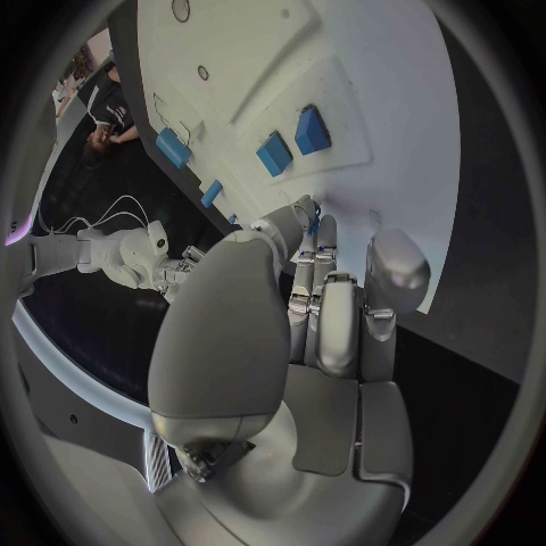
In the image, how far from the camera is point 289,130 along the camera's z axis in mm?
88

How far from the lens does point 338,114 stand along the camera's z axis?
2.47 inches

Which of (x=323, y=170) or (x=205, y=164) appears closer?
(x=323, y=170)

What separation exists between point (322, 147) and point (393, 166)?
44 mm

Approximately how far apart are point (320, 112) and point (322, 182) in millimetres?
53

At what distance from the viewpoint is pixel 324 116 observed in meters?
0.068

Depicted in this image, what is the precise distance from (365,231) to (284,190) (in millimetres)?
89

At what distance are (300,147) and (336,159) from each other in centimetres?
2.8

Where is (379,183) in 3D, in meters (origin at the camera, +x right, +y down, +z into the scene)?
(0.069, -0.048, 0.083)

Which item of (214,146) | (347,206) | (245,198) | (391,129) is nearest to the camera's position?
(391,129)

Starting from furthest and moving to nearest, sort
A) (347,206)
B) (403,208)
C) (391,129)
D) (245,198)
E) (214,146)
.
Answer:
(245,198), (214,146), (347,206), (403,208), (391,129)

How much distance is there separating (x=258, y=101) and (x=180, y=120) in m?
0.109

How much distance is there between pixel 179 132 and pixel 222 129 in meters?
0.079

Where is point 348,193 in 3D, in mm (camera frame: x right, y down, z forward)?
(57, -50, 108)

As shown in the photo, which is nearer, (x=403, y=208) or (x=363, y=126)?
(x=363, y=126)

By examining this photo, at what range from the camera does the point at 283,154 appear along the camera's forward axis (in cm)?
10.2

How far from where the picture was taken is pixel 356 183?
9.6cm

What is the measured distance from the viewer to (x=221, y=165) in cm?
19.0

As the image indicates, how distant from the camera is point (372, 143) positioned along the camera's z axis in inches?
2.65

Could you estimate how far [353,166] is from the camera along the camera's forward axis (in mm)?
88

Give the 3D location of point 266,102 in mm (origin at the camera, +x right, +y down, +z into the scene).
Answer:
(-6, -99, 86)

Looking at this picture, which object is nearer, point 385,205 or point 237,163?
point 385,205

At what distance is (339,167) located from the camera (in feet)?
0.313
